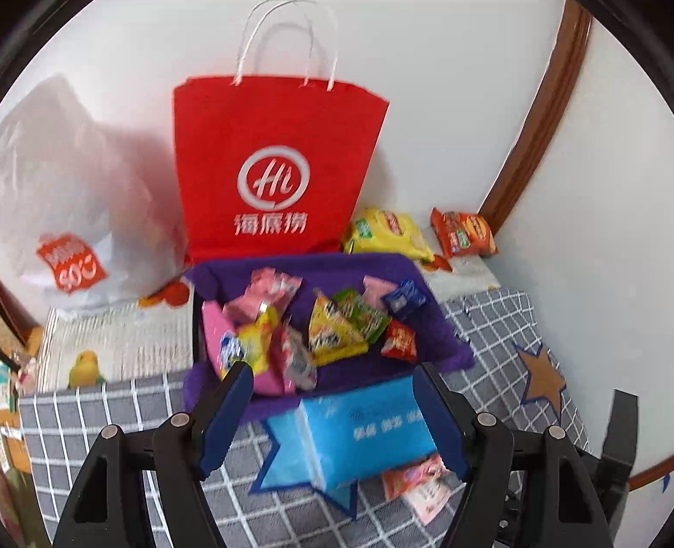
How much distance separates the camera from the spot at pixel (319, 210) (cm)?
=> about 34.5 centimeters
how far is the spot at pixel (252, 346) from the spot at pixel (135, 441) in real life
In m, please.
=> about 0.175 meters
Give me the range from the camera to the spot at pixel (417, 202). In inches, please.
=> about 21.7 inches
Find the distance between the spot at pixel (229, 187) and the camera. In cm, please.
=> about 28.1 centimeters
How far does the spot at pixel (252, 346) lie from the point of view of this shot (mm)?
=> about 228 millimeters
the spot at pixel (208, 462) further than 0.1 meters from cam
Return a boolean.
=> false
